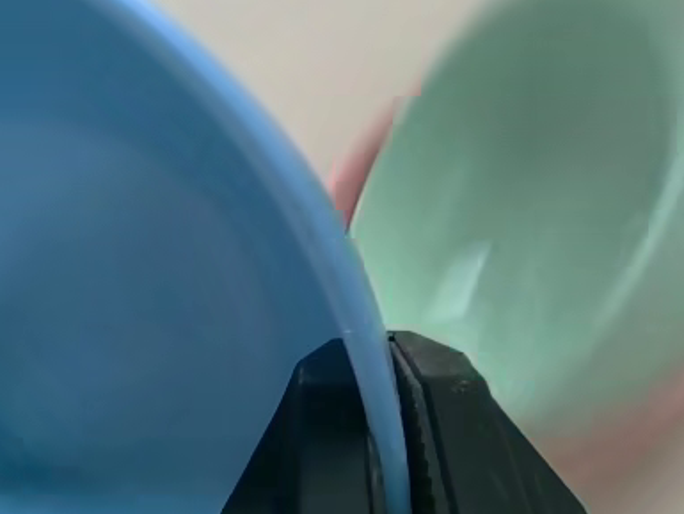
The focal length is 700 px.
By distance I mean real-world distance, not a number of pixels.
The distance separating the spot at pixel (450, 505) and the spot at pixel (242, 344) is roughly six centimetres.
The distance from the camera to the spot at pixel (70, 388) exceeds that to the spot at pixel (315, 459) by six centimetres.
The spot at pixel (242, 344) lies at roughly eleven centimetres from the camera.
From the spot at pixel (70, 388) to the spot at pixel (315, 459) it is eight centimetres.
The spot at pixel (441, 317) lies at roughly twenty-four centimetres from the camera.
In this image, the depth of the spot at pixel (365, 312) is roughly seven centimetres.
